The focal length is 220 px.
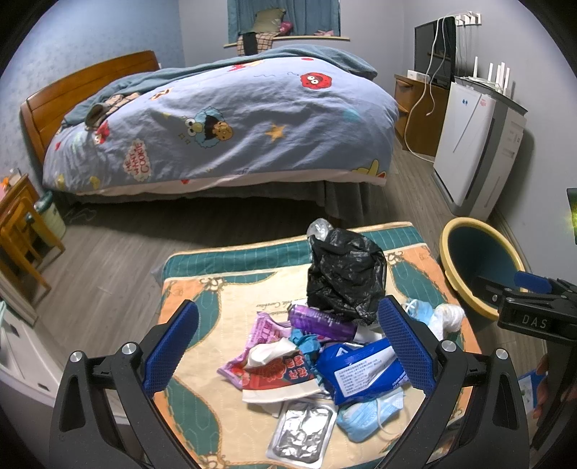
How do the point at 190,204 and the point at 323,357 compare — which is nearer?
the point at 323,357

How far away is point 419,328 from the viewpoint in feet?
0.249

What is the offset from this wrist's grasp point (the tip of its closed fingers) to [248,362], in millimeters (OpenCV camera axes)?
(-47, 110, 97)

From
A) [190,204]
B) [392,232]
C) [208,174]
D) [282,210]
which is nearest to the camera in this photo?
[392,232]

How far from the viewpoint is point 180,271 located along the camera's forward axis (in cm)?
37.9

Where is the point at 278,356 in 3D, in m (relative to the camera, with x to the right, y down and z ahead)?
(-0.011, 0.133, 0.225)

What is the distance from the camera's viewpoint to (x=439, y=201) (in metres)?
0.875

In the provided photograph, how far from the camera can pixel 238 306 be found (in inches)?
13.23

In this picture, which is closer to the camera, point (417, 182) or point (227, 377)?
point (227, 377)

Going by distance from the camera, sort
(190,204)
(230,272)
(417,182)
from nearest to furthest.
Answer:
1. (230,272)
2. (190,204)
3. (417,182)

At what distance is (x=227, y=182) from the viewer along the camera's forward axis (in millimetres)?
579

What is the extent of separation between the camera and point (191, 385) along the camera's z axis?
24.0 cm

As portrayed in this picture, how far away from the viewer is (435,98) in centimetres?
91.9

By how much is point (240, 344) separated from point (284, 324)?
0.257ft

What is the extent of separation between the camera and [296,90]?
44.3cm

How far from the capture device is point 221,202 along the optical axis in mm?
907

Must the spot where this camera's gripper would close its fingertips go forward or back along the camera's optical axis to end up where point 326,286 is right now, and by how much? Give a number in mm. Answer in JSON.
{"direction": "forward", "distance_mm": 138}

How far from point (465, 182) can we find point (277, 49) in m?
0.906

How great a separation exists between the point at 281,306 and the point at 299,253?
105 millimetres

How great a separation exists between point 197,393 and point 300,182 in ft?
1.754

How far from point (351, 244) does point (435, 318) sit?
0.558ft

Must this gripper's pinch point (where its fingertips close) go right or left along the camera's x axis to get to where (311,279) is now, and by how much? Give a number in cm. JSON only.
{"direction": "right", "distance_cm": 2.9}

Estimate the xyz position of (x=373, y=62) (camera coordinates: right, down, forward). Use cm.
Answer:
(106.0, -221.4, 199.3)

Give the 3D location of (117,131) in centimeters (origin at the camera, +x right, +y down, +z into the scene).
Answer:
(-67.0, -41.8, 59.5)

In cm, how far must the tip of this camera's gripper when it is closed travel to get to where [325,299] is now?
14.5

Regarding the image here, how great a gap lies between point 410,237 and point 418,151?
3.889ft

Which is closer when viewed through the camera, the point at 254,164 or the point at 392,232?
the point at 392,232
